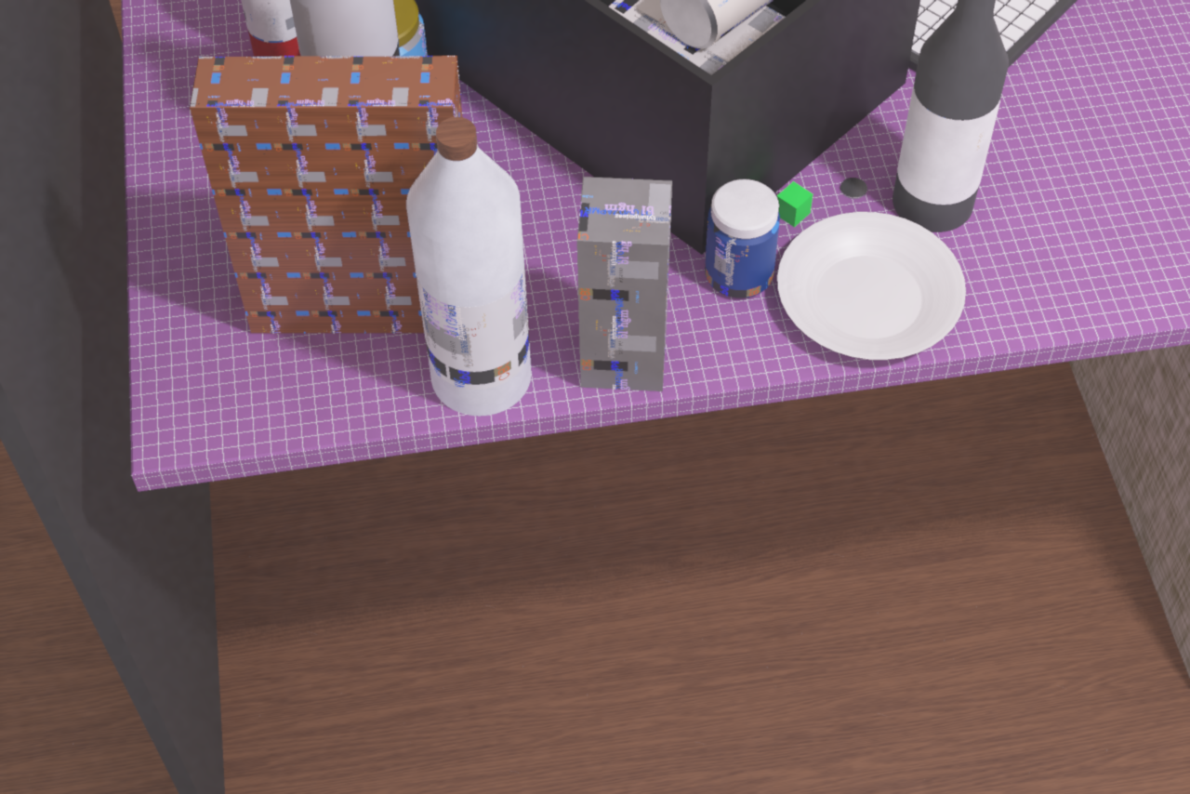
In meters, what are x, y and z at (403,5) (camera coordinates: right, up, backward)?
(-0.182, 0.373, -1.742)

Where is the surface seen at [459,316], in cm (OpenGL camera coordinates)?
(-10.9, 6.5, -147.1)

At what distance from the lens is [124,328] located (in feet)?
6.612

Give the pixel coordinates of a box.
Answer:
(322, 182)

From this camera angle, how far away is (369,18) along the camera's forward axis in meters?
1.560

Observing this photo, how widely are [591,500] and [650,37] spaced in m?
1.085

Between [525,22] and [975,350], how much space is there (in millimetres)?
500

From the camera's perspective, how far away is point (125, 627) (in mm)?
1784

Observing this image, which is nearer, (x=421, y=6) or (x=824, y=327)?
(x=824, y=327)

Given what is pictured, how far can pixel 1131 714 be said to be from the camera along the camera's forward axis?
2.338m

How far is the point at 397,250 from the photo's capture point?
1.542 meters

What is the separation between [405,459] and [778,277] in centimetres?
103.9

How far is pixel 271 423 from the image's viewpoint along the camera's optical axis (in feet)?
5.200

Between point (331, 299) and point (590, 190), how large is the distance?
27.5 cm

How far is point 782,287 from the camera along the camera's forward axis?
163.6 cm

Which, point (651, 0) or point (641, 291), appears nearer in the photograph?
point (641, 291)

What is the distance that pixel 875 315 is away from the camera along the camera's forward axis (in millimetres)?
1640
